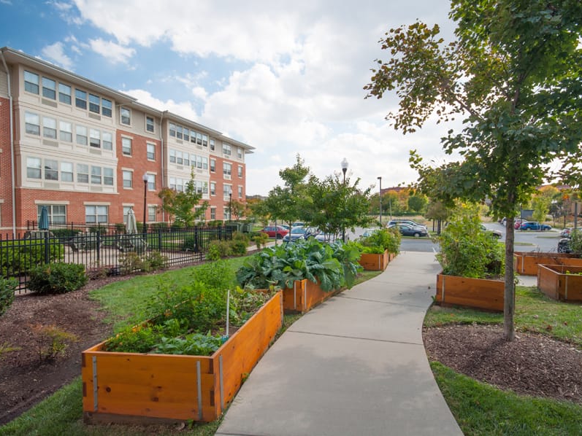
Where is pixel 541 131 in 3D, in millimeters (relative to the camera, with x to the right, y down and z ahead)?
(2329, -804, 3073)

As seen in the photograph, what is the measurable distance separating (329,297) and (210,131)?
1293 inches

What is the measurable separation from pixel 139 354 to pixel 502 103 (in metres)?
4.55

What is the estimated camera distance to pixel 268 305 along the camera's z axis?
4679 millimetres

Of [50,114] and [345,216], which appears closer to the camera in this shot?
[345,216]

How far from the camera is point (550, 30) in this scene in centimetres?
317

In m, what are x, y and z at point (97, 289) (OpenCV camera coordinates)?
(-4.77, 1.76, 8.46)

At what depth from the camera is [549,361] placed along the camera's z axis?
3853mm

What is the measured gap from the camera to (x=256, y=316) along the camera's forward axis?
163 inches

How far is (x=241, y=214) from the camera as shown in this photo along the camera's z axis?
126ft

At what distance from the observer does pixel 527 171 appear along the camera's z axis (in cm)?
364

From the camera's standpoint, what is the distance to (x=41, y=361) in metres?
4.38

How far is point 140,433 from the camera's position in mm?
2815

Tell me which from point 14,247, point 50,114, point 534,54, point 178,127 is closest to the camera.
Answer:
point 534,54

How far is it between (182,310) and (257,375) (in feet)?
3.95

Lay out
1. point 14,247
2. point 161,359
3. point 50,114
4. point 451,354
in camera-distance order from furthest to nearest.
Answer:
1. point 50,114
2. point 14,247
3. point 451,354
4. point 161,359

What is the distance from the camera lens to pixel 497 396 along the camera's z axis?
3184 mm

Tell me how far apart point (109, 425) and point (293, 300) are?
3579 mm

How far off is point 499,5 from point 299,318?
511 centimetres

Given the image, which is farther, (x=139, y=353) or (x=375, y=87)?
(x=375, y=87)

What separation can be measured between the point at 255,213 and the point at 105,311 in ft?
65.8

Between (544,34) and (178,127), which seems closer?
(544,34)

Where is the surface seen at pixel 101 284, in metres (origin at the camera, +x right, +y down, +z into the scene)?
(-4.93, 1.74, 8.96)
